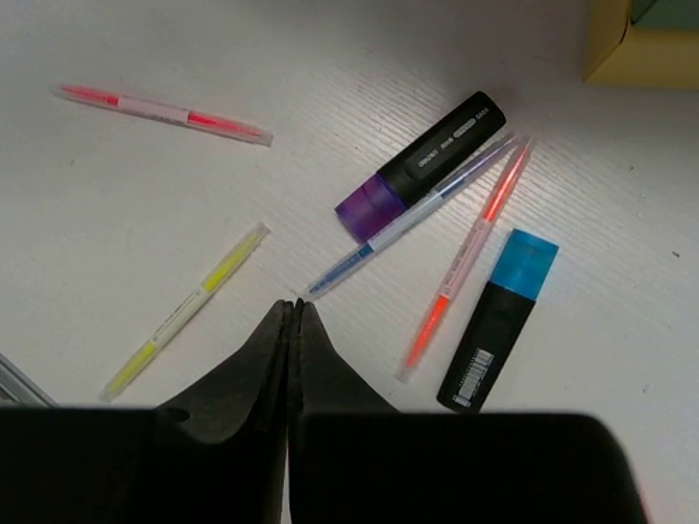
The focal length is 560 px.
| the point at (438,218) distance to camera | 320 mm |
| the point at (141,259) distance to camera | 344 mm |
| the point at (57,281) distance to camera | 352 mm |
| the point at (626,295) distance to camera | 307 mm |
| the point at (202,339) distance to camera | 339 mm |
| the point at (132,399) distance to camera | 346 mm |
